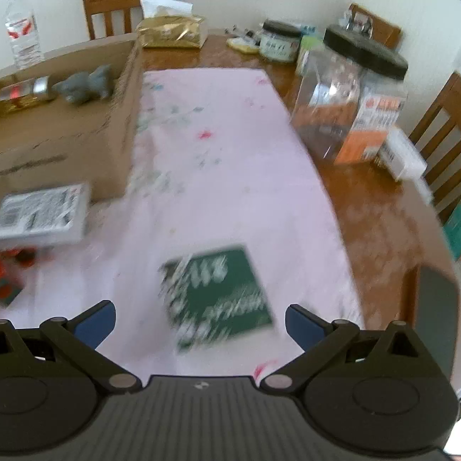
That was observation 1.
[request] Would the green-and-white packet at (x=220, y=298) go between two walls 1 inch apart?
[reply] no
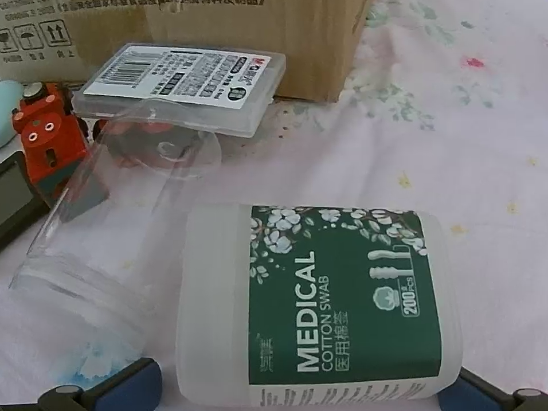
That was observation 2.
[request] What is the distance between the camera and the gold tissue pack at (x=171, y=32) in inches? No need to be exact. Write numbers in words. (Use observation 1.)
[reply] fifteen inches
